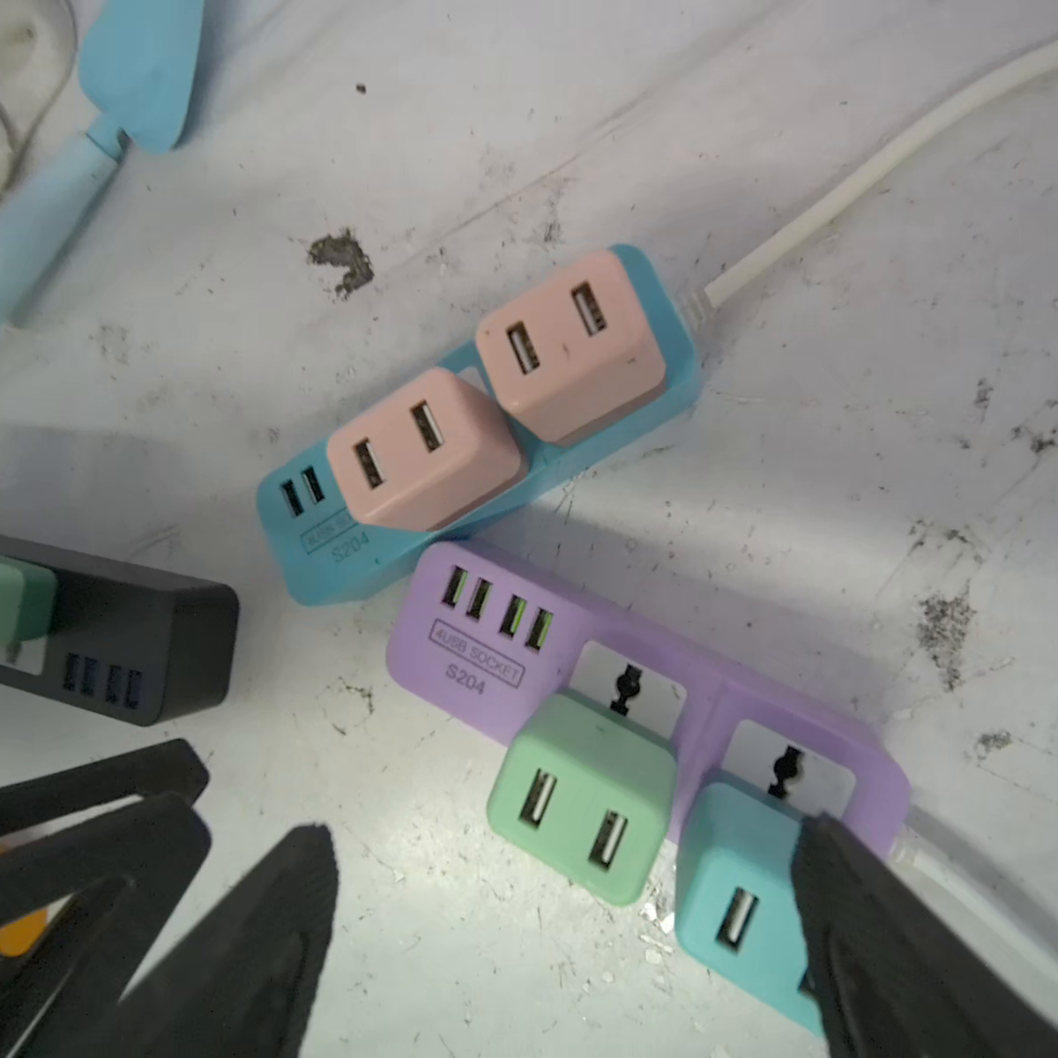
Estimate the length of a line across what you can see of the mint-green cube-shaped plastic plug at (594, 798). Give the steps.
Physical size ~ 4.0 cm
Opposite edges: (506, 752), (665, 836)
Size in pixels = sqrt((665 - 506)**2 + (836 - 752)**2) = 180 px
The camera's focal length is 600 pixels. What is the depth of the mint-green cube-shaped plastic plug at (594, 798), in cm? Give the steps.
Distance from the camera = focal length * physical size / size in pixels = 600 * 4.0 / 180 = 13.3 cm
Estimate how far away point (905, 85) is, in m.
0.197
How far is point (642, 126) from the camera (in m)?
0.218
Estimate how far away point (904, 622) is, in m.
0.191
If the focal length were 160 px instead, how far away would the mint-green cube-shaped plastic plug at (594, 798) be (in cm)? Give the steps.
Distance from the camera = focal length * physical size / size in pixels = 160 * 4.0 / 180 = 3.6 cm
